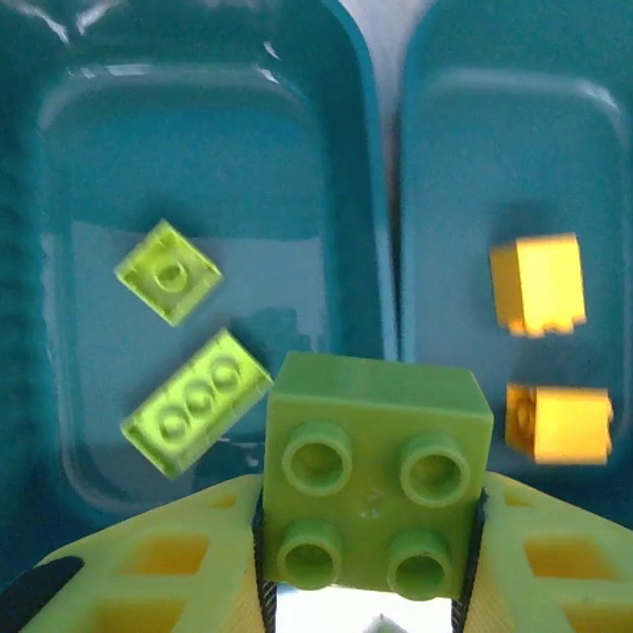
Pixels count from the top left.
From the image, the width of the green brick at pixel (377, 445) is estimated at 3.1 cm.
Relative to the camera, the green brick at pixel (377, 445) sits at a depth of 7.4 cm.
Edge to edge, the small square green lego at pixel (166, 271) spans 3.5 cm.
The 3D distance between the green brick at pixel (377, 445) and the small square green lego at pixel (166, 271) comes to 18.0 cm.
